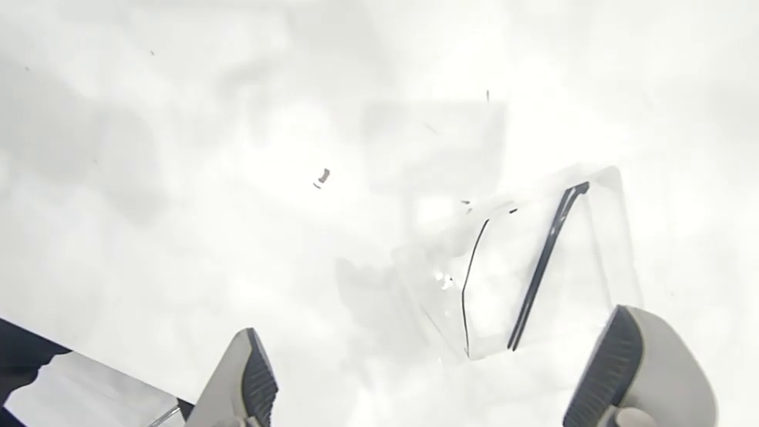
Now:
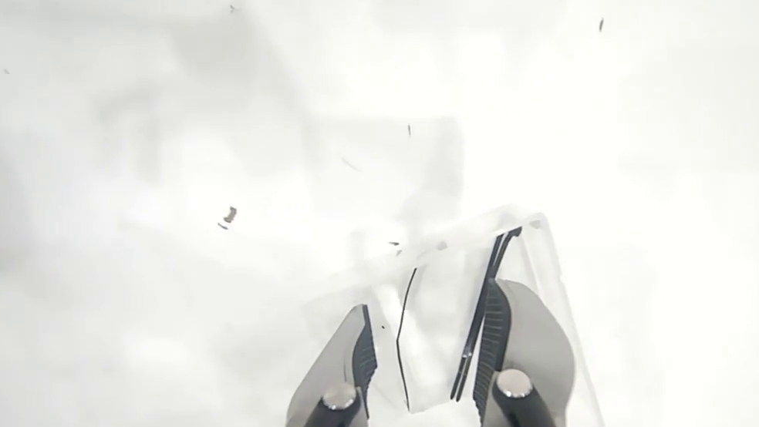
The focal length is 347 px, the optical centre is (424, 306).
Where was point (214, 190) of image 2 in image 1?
[311, 153]
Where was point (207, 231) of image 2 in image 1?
[304, 189]
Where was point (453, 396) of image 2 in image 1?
[510, 346]
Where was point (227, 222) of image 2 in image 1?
[320, 182]
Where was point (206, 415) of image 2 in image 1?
[291, 353]
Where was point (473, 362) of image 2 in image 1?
[530, 314]
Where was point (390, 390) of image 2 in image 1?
[453, 338]
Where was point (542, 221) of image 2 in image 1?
[611, 176]
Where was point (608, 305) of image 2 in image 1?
[666, 263]
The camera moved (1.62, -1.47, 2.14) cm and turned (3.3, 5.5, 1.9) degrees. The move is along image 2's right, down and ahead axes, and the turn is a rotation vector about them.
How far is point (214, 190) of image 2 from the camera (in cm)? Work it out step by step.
In image 1: (311, 153)
Lens distortion: small
Corrected for the turn = (311, 153) rotated by (-3.3, -5.5, -1.9) degrees = (271, 176)
Shift in x = 271 - 214 = 57 px
Pixels from centre = 271 - 424 = -153 px
Depth = (focal length · move right - pixels from centre · move ahead) / shift = (347 · 1.62 - (-153) · 2.14) / 57 = (562.14 - (-327.42)) / 57 = 889.56 / 57 = 15.6 cm
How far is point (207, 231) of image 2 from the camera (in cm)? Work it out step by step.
In image 1: (304, 189)
Lens distortion: small
Corrected for the turn = (304, 189) rotated by (-3.3, -5.5, -1.9) degrees = (264, 211)
Shift in x = 264 - 207 = 57 px
Pixels from centre = 264 - 424 = -160 px
Depth = (focal length · move right - pixels from centre · move ahead) / shift = (347 · 1.62 - (-160) · 2.14) / 57 = (562.14 - (-342.4)) / 57 = 904.54 / 57 = 15.9 cm
